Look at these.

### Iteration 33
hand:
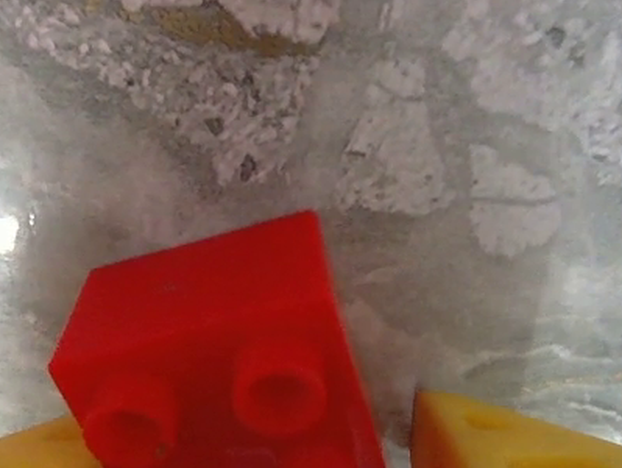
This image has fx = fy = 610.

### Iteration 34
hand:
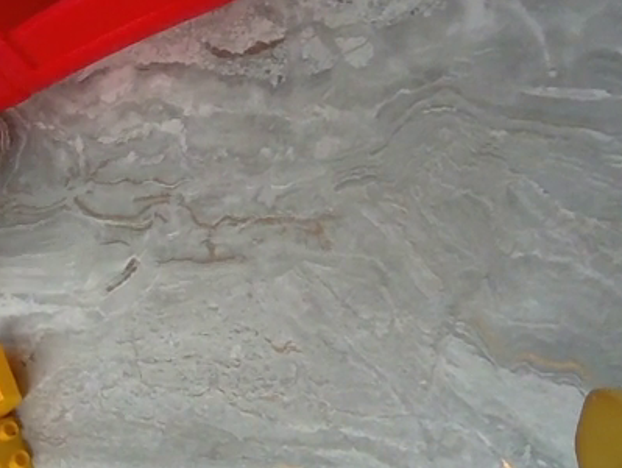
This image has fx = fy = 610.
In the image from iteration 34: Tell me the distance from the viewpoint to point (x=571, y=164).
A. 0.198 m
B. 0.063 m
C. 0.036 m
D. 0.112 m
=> A. 0.198 m
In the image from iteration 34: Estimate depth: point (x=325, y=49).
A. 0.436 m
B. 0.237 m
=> B. 0.237 m
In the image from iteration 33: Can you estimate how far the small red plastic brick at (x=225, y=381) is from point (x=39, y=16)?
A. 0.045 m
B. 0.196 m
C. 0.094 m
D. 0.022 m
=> A. 0.045 m
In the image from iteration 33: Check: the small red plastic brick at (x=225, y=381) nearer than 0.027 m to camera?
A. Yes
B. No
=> B. No
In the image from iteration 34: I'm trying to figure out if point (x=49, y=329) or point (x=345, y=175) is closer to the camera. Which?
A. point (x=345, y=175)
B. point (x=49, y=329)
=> A. point (x=345, y=175)
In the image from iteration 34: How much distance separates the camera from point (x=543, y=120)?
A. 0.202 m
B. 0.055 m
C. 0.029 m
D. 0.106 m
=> A. 0.202 m
